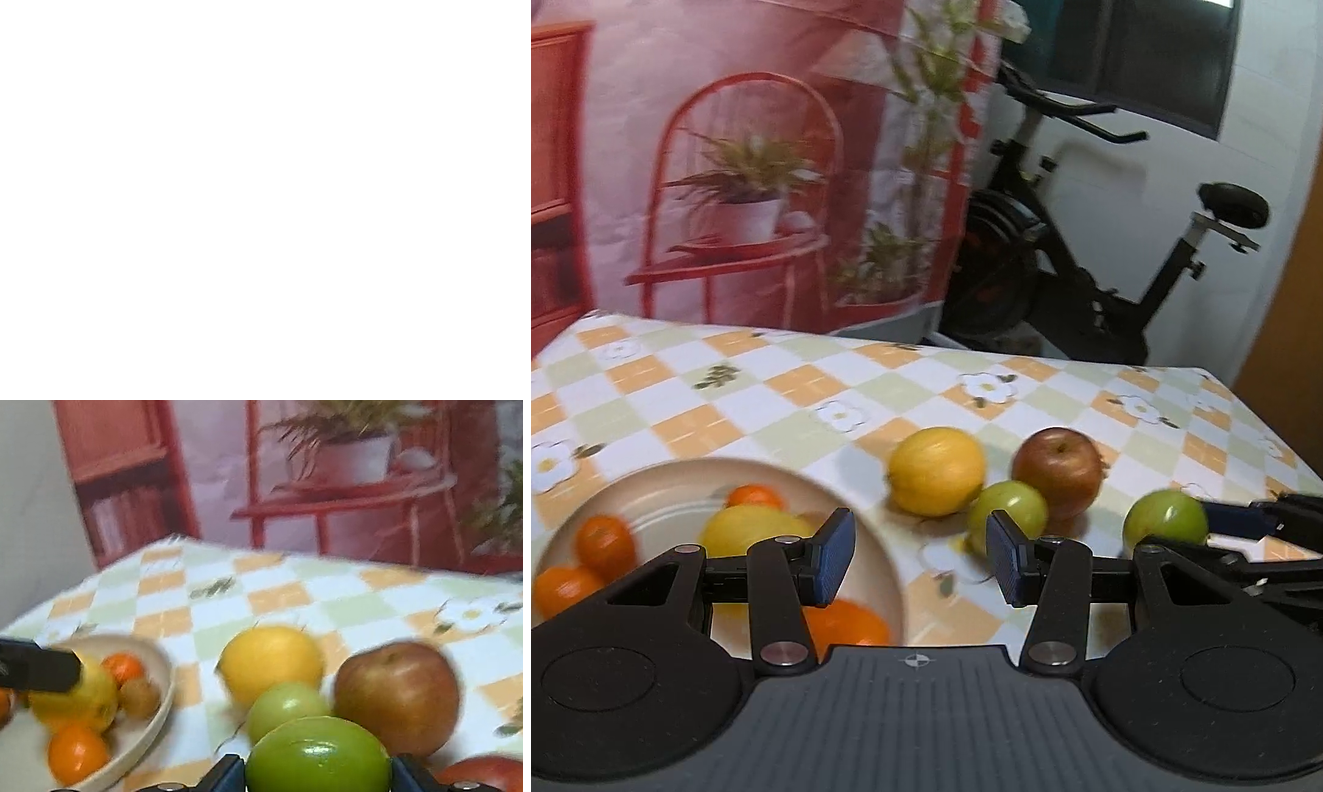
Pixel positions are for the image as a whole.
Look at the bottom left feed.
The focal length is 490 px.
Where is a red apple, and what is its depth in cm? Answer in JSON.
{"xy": [397, 697], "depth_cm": 21.9}
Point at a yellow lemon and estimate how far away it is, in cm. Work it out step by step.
Location: (270, 662)
Endpoints: (221, 679), (318, 646)
Apparent size = √((318 − 221)² + (679 − 646)²) = 102 px
True size ≈ 5.9 cm
Depth = focal length × true size ÷ apparent size = 490 × 5.9 ÷ 102 = 28.3 cm
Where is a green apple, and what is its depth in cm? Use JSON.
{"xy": [319, 780], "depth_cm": 12.6}
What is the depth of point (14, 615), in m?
1.123
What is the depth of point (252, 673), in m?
0.268
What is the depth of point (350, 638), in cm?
36.3
